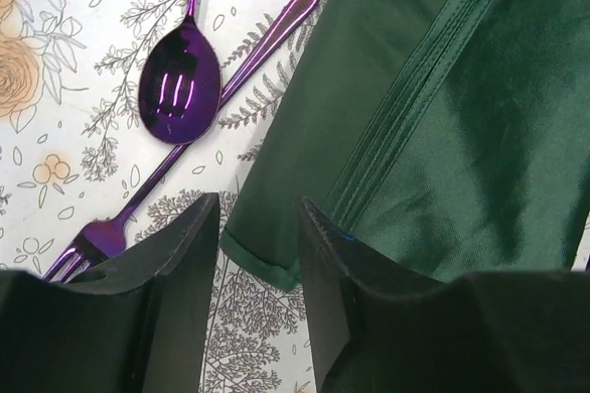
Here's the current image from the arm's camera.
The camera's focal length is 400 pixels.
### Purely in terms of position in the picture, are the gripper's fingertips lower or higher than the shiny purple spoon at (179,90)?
Lower.

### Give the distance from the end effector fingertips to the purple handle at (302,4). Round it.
0.11 m.

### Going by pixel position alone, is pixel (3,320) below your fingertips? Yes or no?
Yes.

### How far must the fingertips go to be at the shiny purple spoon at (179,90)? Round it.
0.07 m.

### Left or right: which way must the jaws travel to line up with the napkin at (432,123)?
Right.

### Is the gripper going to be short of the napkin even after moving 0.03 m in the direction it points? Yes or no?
Yes.

